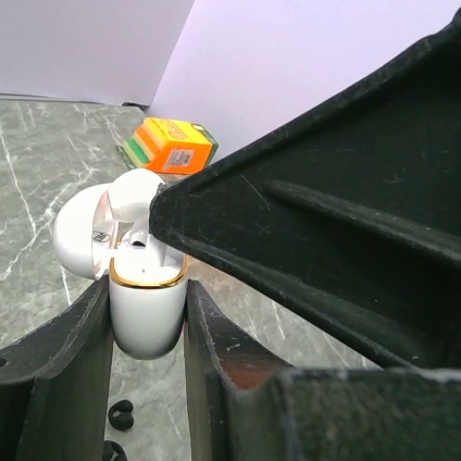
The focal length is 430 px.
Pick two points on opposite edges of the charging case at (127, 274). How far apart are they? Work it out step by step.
Physical size ≈ 6.0 cm
Endpoints: (99, 185), (153, 357)
Size in the image = sqrt((153 - 99)^2 + (357 - 185)^2) = 180 px
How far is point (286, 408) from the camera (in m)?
0.033
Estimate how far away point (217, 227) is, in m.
0.110
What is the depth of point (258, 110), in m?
0.776
